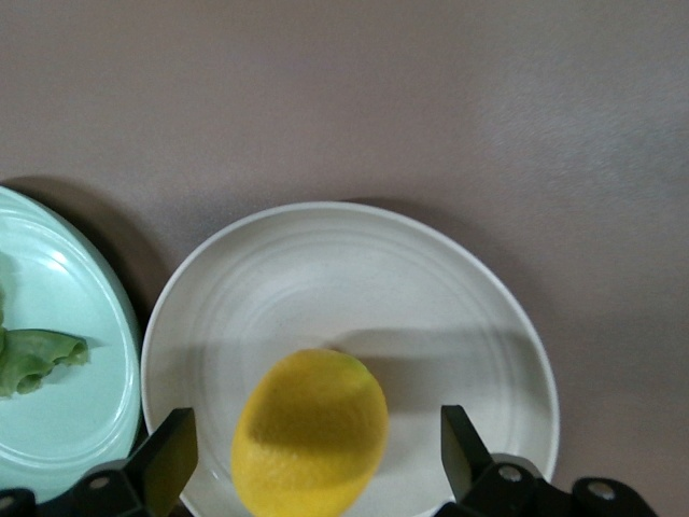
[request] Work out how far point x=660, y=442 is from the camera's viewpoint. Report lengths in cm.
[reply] Looking through the camera, point x=660, y=442 is about 18.3 cm away.
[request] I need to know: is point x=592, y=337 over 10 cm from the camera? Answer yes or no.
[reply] yes
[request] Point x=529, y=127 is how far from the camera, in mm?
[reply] Seen from the camera, point x=529, y=127 lies at a depth of 173 mm.
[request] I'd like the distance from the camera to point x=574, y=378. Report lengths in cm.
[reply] Point x=574, y=378 sits 18.6 cm from the camera.
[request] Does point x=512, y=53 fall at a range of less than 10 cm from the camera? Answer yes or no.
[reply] no
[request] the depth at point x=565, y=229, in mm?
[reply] The camera is separated from point x=565, y=229 by 177 mm.
